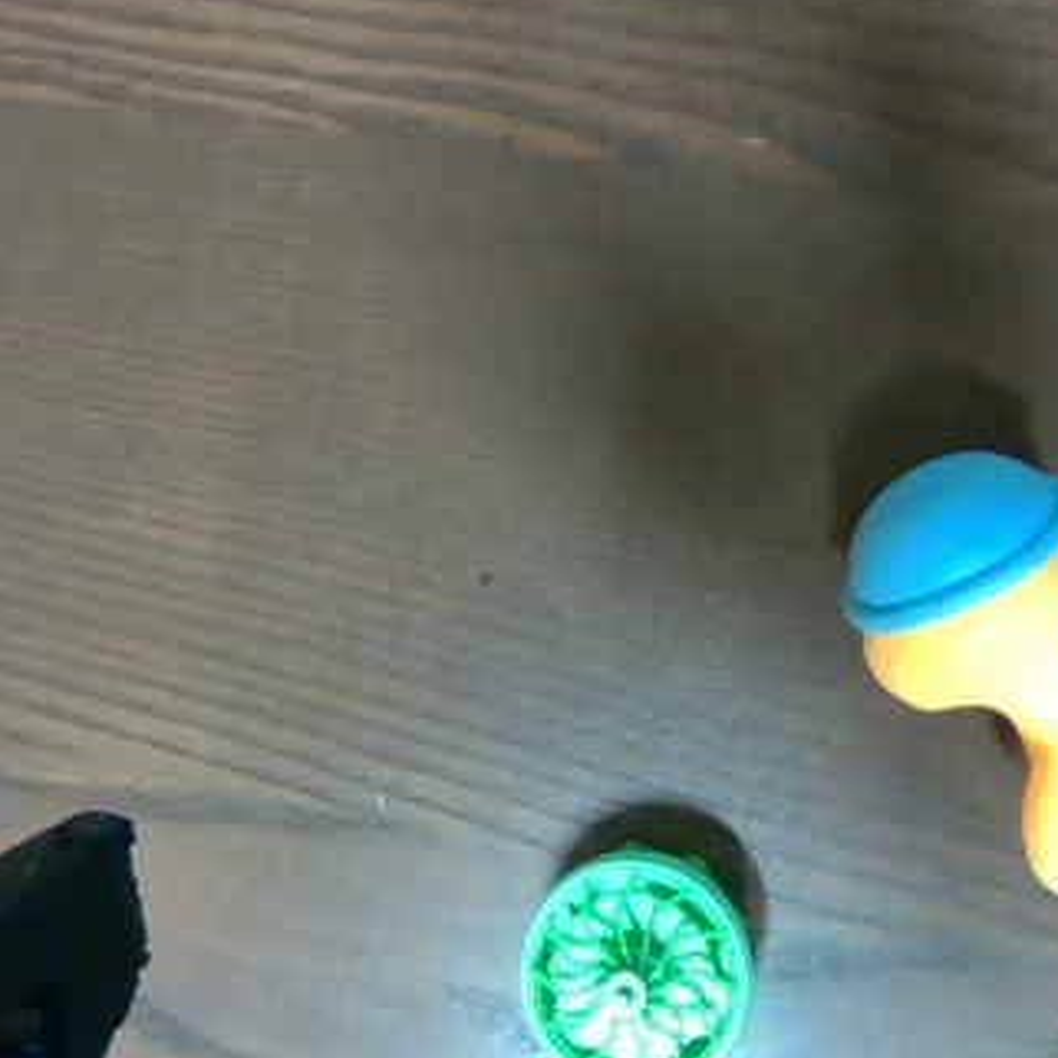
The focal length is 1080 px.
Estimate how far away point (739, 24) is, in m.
0.288
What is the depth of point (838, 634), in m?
0.262
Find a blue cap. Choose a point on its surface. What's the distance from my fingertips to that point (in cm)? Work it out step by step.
Where the fingertips would meet: pixel (623, 875), depth: about 9.5 cm
Blue cap: pixel (973, 522), depth: about 21.3 cm
Ahead = object depth - fingertip depth = 21.3 - 9.5 = 11.8 cm
Right of the fingertips: about 6.8 cm
Down from the fingertips: about -2.9 cm
Total distance = sqrt(ahead^2 + right^2 + down^2) = sqrt(11.8^2 + 6.8^2 + (-2.9)^2) = 13.9 cm
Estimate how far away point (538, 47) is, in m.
0.295
